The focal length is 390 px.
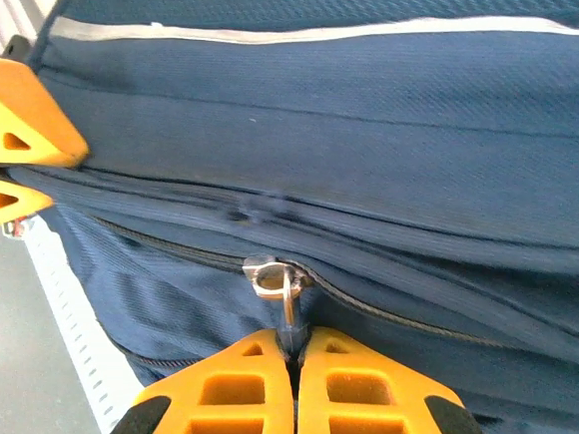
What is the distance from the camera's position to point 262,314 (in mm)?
97

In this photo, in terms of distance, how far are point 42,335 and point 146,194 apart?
13.85 inches

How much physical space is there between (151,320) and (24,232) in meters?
0.35

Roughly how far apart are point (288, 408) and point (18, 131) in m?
0.10

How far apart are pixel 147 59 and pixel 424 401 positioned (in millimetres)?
126

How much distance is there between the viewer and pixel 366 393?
73mm

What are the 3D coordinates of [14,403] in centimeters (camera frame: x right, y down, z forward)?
(-26.9, 18.2, 39.0)

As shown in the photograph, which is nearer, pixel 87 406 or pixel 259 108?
pixel 259 108

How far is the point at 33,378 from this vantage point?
37.5 cm

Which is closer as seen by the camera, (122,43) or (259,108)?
(259,108)

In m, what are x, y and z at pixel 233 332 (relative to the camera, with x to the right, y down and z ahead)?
(-0.015, 0.031, 0.105)

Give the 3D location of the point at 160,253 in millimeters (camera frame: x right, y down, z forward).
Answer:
(-33, 10, 103)

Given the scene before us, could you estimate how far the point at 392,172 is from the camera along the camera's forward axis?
0.09m

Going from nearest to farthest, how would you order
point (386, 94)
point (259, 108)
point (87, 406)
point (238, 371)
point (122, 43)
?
point (238, 371) < point (386, 94) < point (259, 108) < point (122, 43) < point (87, 406)

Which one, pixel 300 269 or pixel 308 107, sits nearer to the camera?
pixel 300 269

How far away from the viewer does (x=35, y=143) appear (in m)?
0.11

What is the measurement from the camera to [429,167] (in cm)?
8.5

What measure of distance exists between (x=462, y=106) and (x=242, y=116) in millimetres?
61

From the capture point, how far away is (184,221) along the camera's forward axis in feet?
0.30

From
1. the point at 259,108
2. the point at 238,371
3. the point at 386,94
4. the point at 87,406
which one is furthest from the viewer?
the point at 87,406

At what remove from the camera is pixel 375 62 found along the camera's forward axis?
96 millimetres

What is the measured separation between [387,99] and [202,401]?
0.08 meters

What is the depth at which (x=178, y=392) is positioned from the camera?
6.5cm
